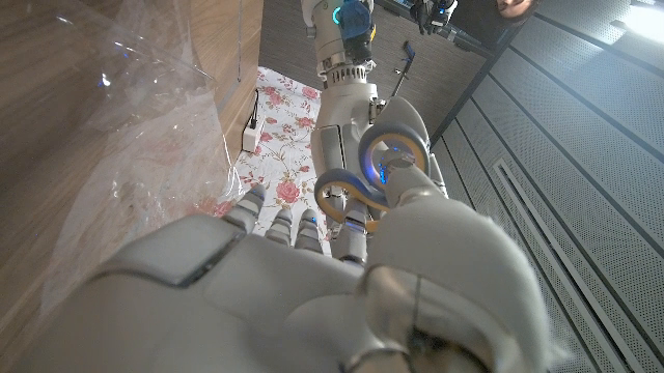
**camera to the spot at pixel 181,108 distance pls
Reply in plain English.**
In this image, the depth of the spot at pixel 181,108 is roughly 28.6 cm.

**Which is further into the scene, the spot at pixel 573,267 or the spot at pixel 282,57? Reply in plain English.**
Seen from the camera, of the spot at pixel 573,267 and the spot at pixel 282,57 the further one is the spot at pixel 282,57.

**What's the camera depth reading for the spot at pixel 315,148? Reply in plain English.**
Along the camera's viewing axis, the spot at pixel 315,148 is 23.9 cm out.

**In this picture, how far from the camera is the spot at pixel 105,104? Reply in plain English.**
The spot at pixel 105,104 sits 21.4 cm from the camera.

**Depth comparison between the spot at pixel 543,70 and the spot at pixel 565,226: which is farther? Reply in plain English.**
Of the spot at pixel 543,70 and the spot at pixel 565,226, the one farther from the camera is the spot at pixel 543,70.

